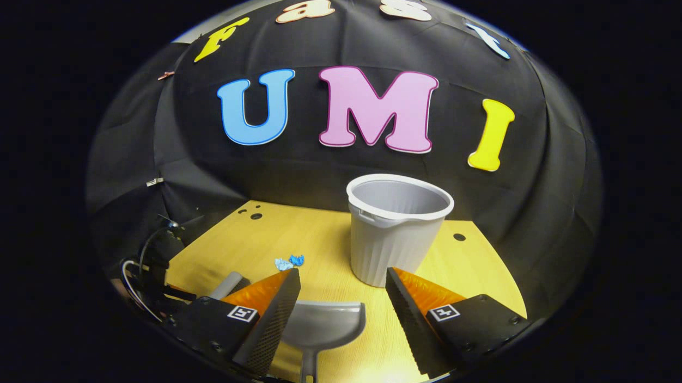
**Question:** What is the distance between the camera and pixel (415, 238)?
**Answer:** 26.4 cm.

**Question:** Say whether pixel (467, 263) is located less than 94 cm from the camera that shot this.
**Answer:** Yes.

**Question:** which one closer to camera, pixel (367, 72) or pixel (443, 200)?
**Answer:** Pixel (443, 200).

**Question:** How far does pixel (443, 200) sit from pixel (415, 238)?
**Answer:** 12.6 cm.

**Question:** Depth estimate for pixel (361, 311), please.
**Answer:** 28.0 cm.

